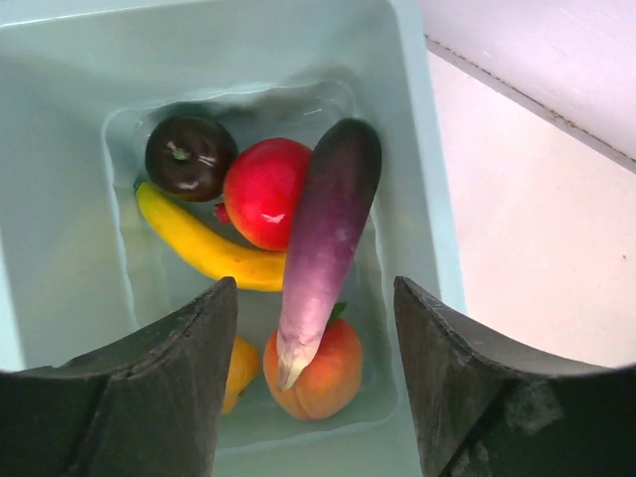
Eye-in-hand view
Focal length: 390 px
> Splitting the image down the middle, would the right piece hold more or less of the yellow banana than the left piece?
less
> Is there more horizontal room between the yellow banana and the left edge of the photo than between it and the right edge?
no
